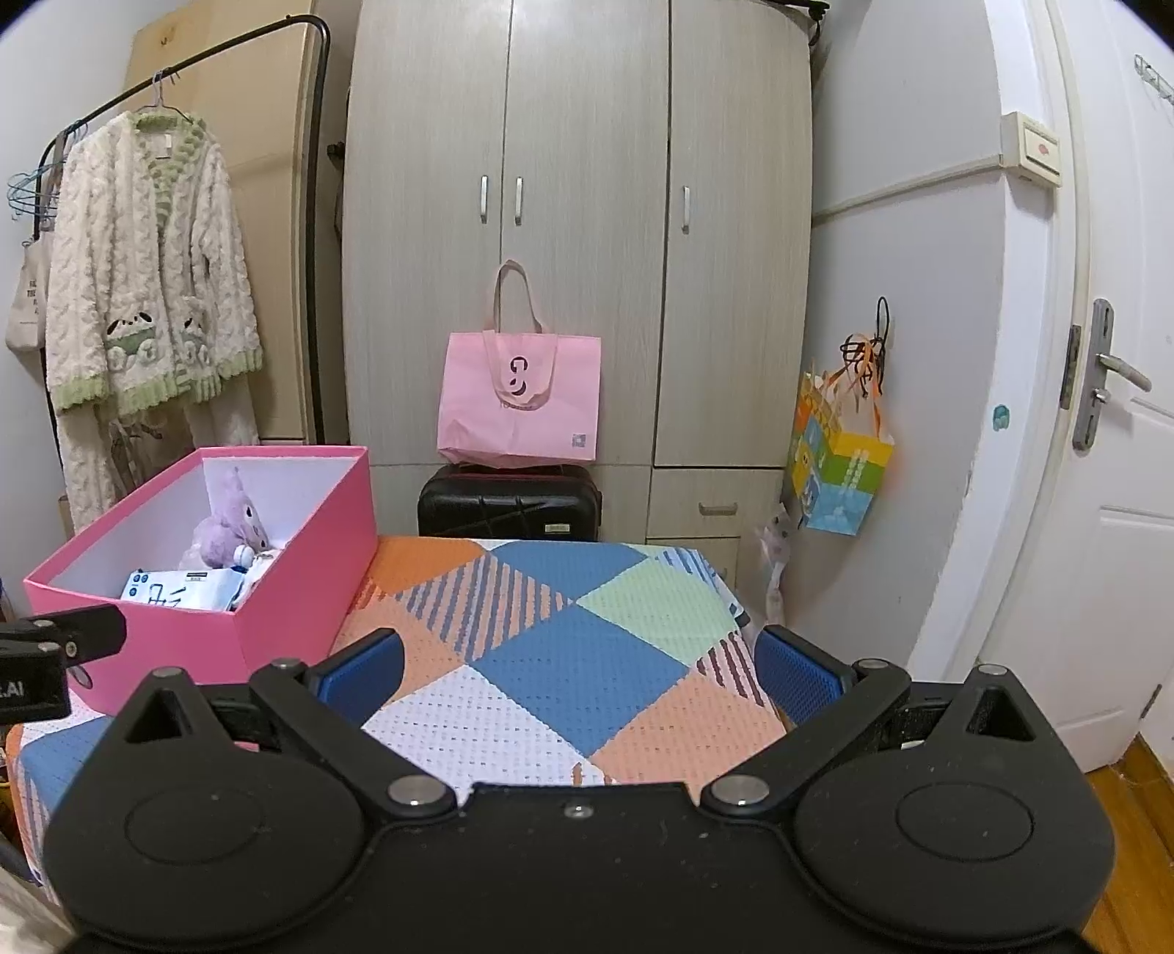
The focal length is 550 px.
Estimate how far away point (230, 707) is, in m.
0.07
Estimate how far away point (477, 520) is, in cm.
103.9
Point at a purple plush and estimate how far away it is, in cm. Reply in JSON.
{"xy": [224, 525], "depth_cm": 38.4}
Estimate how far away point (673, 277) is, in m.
1.10
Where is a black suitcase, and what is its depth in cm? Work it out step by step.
Position in the image: (511, 503)
Opposite edges: (418, 498), (601, 503)
Apparent size = √((601 − 418)² + (503 − 498)²) = 183 px
True size ≈ 35.8 cm
Distance = focal length × true size ÷ apparent size = 550 × 35.8 ÷ 183 = 107.6 cm
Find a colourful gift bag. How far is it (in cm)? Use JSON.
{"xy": [839, 470], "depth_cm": 83.8}
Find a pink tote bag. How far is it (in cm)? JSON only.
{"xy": [522, 401], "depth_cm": 106.0}
